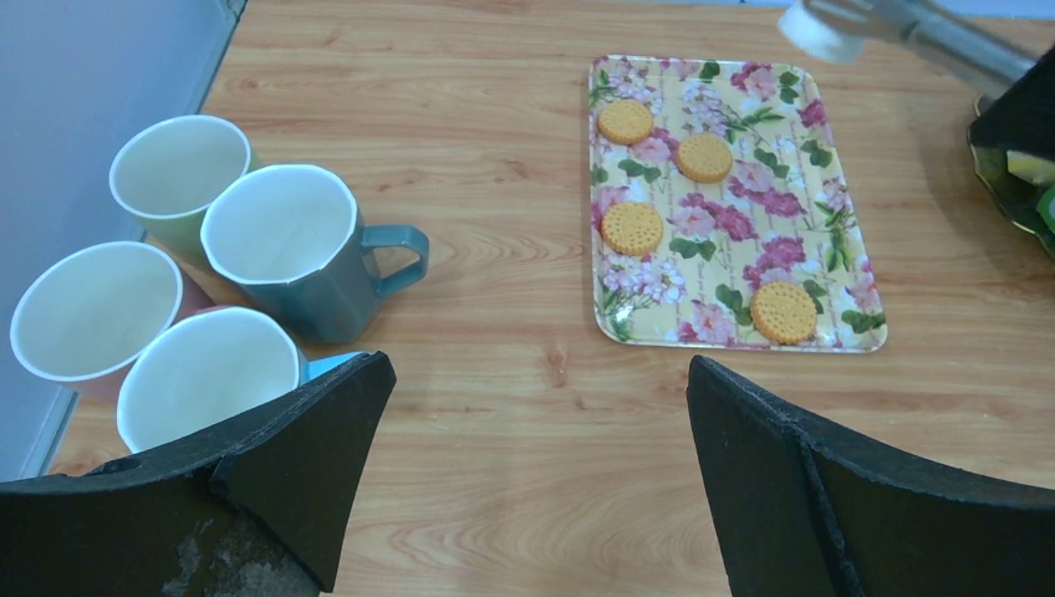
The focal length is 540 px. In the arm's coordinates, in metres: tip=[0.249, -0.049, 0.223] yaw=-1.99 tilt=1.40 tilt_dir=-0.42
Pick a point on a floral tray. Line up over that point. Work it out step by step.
Floral tray: at (763, 226)
Where the gripper would land: (528, 497)
Offset right in the picture ≈ 0.188 m
Offset up in the picture ≈ 0.211 m
Picture right, in the arm's axes = (cos(yaw), sin(yaw)) = (cos(-1.99), sin(-1.99)) = (-0.407, -0.913)
Picture up, in the arm's axes = (-sin(yaw), cos(yaw)) = (0.913, -0.407)
Move = offset right × picture right + offset up × picture up = 0.188 × (-0.407, -0.913) + 0.211 × (0.913, -0.407) = (0.116, -0.258) m
Target = tip + move = (0.249, -0.049) + (0.116, -0.258) = (0.365, -0.307) m
Distance to move = √(0.116² + (-0.258)²) = 0.283 m
Lined up already (within 0.02 m)? 0.283 ≥ 0.02, so no
